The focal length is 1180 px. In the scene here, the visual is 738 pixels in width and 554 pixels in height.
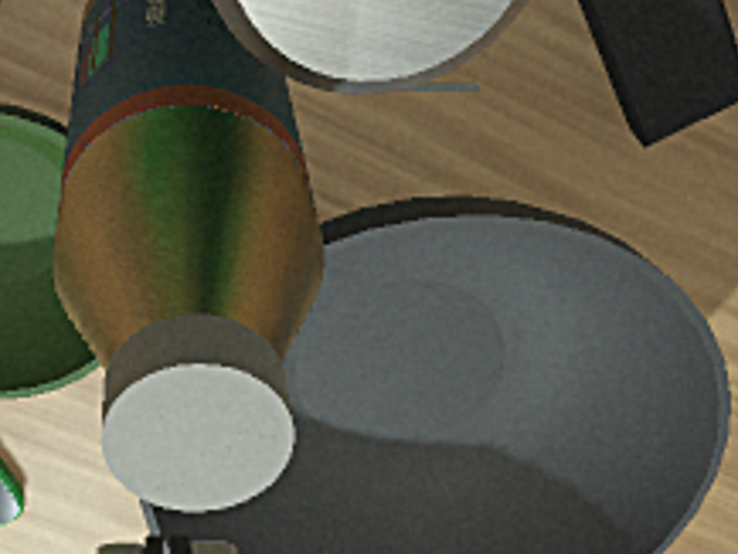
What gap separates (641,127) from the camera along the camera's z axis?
0.336 m

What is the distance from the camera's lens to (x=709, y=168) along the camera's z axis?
0.365 meters

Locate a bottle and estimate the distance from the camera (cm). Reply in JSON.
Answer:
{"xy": [185, 236], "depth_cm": 19.5}

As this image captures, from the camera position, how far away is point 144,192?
0.660 ft

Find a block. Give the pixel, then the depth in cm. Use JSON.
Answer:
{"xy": [661, 22], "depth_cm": 32.0}

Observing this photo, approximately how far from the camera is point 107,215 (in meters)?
0.202
